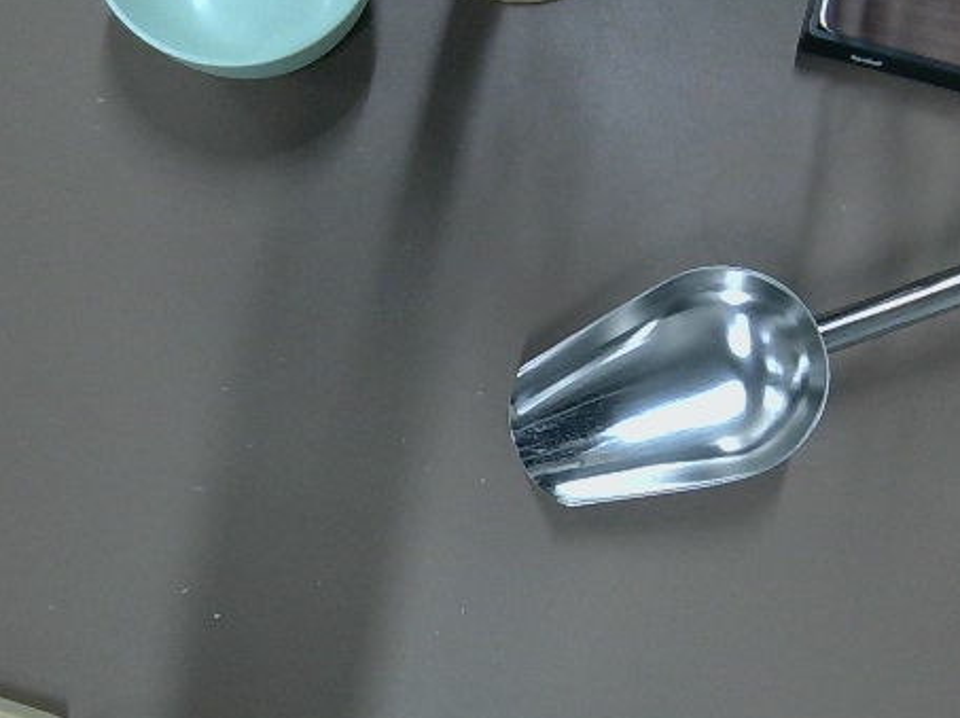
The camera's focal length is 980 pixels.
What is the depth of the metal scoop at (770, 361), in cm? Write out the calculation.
Real span ≈ 8.5 cm
Edges: (752, 271), (789, 456)
Span in pixels = sqrt((789 - 752)^2 + (456 - 271)^2) = 189 px
Distance from the camera = focal length * real span / span in pixels = 980 * 8.5 / 189 = 44.1 cm
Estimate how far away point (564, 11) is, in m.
0.49
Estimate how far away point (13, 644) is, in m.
0.47
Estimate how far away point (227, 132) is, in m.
0.49
